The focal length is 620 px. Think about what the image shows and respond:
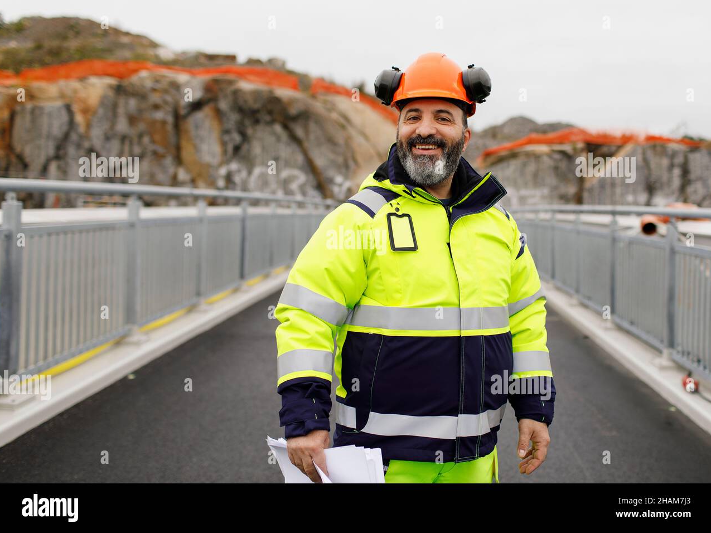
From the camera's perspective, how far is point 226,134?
35134mm

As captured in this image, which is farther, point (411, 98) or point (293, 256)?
point (293, 256)

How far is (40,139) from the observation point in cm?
3324

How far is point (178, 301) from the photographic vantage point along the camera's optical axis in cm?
764

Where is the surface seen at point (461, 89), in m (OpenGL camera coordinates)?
(0.38, 0.64, -2.24)

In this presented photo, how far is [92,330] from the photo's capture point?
5.51 meters

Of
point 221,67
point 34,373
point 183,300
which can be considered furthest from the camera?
point 221,67

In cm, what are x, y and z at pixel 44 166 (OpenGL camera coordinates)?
(-1666, 537, -3349)

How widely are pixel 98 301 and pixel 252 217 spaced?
5452mm

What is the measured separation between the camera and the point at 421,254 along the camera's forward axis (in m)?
2.04

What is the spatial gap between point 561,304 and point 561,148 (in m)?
34.9

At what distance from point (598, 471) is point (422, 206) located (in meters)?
2.42

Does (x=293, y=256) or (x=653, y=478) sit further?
(x=293, y=256)

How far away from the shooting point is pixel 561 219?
1238cm

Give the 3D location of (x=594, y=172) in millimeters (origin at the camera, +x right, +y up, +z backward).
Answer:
(16178, 6356, -42166)

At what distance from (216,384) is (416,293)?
12.3 feet

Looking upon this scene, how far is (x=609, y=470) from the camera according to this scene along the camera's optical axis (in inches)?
146

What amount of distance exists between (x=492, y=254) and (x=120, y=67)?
39942 mm

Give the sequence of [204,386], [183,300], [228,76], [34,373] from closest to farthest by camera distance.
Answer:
[34,373] < [204,386] < [183,300] < [228,76]

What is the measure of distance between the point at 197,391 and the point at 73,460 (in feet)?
5.19

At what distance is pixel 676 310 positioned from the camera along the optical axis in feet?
18.4

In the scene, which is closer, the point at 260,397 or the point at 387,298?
the point at 387,298

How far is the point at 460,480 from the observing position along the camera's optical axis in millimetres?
2191
